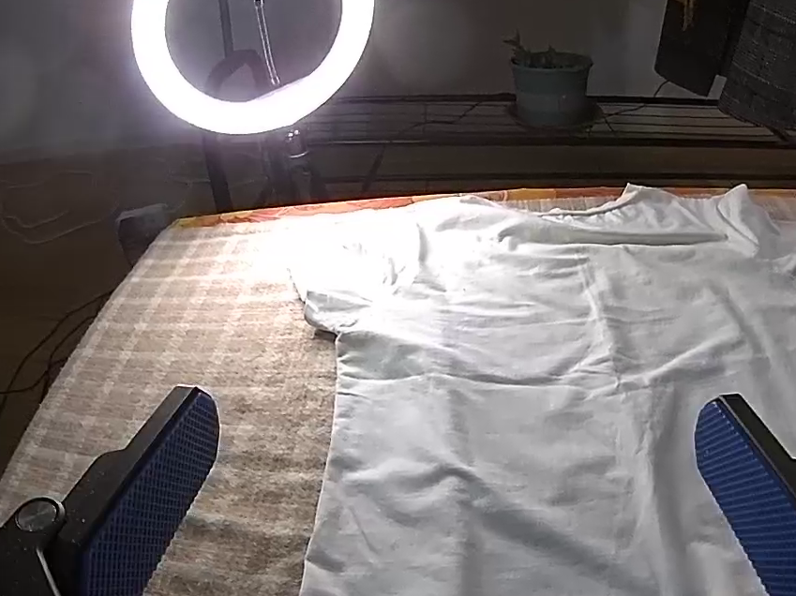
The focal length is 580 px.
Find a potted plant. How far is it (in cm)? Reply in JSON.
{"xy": [550, 81], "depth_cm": 94.4}
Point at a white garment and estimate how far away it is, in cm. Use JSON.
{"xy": [524, 567], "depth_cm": 26.6}
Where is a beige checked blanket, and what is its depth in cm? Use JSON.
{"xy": [217, 288], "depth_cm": 49.4}
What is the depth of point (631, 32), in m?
1.40
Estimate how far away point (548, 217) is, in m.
0.57
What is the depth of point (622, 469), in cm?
31.4
